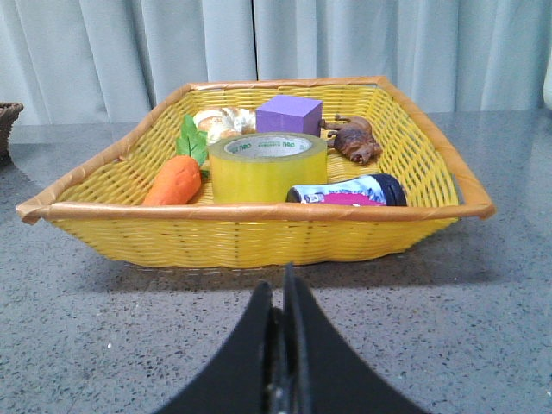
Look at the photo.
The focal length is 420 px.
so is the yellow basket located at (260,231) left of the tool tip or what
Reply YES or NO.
YES
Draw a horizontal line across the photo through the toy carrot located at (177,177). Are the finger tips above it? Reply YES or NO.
NO
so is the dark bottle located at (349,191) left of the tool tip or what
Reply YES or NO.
NO
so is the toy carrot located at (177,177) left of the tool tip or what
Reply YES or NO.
YES
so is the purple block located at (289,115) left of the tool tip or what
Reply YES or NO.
NO
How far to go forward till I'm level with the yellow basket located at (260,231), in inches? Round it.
Around 6in
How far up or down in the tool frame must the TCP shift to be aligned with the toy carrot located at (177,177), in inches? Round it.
2in down
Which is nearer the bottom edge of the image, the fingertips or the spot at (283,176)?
The fingertips
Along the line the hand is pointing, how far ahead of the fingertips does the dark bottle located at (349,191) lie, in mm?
Around 184mm
